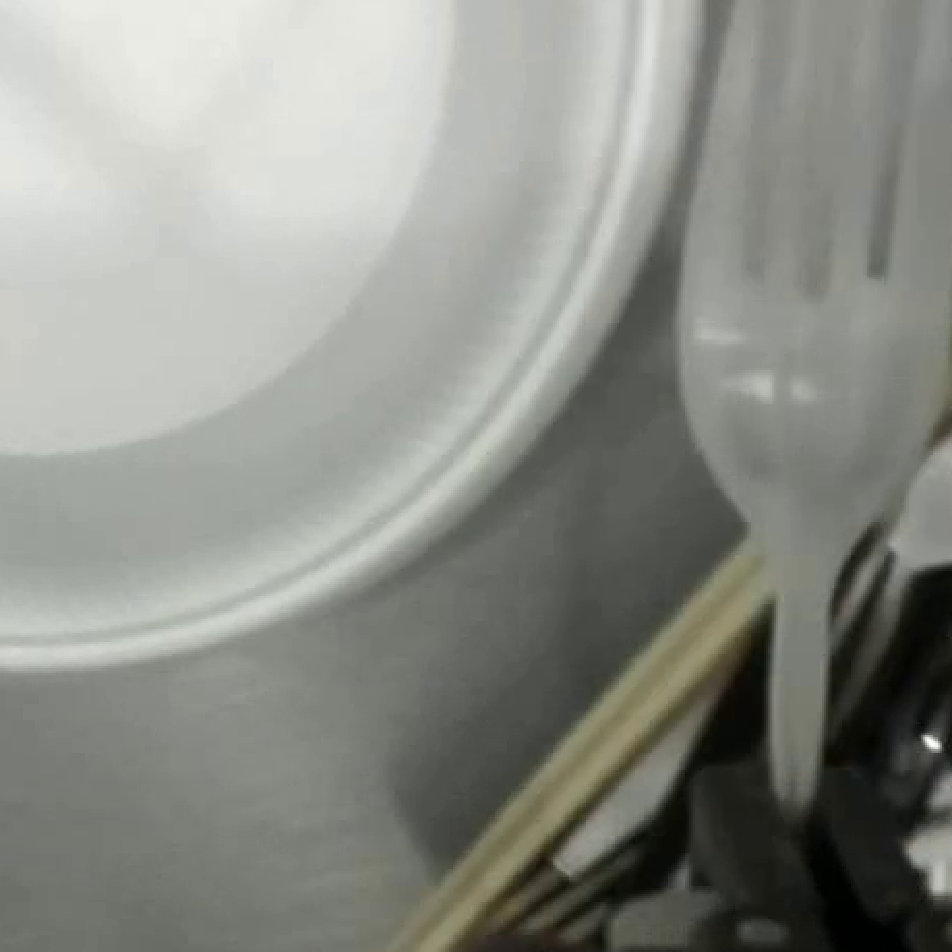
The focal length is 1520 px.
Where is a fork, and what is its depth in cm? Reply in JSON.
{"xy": [812, 290], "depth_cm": 15.5}
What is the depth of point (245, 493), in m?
0.265
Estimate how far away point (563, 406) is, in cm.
27.2
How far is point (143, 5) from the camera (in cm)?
23.9
